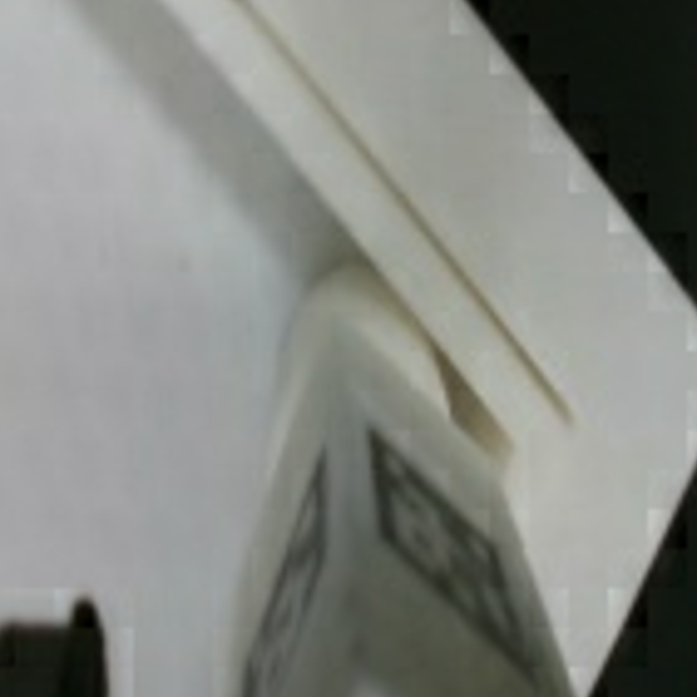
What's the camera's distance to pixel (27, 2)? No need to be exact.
6 inches

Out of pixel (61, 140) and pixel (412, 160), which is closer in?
pixel (412, 160)

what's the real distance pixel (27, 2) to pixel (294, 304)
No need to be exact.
2 inches

